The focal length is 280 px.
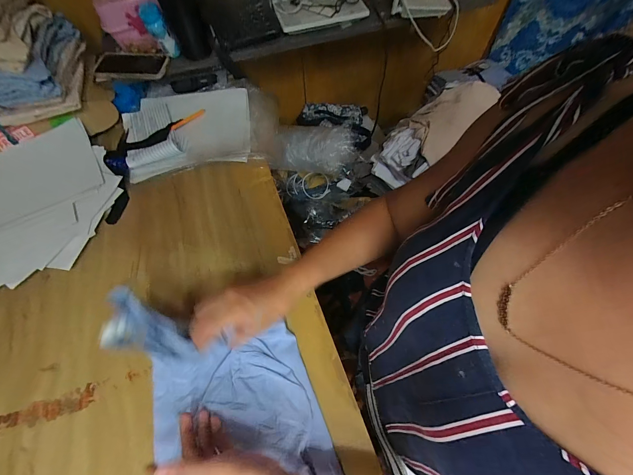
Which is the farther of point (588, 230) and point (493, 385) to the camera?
point (493, 385)

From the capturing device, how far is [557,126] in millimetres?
173

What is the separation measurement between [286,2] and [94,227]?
0.710m

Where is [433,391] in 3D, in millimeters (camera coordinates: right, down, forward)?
(92, 122, 221)

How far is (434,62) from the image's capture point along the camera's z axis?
105.8cm

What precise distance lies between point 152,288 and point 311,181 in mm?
599

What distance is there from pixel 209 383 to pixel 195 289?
0.146m

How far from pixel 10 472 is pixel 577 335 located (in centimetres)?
61.3

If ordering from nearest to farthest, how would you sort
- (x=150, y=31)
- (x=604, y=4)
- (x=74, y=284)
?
(x=74, y=284) → (x=150, y=31) → (x=604, y=4)

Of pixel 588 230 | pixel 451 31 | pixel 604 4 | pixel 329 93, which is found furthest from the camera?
pixel 604 4

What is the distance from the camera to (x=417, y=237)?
0.825 feet

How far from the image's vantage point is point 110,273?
47.1cm

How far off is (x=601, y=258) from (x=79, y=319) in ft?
2.006

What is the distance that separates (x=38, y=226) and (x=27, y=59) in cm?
28.7

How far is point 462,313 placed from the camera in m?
0.200

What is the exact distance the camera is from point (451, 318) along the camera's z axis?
0.681 feet

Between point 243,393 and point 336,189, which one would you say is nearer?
point 243,393

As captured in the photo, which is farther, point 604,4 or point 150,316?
point 604,4

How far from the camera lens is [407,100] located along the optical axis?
123.7 cm

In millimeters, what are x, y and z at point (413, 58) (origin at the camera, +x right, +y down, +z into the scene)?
(346, -639, 996)

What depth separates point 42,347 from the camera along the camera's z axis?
0.424 meters

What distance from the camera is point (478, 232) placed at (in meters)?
0.200

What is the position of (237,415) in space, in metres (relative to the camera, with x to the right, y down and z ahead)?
(-0.099, 0.221, 0.347)
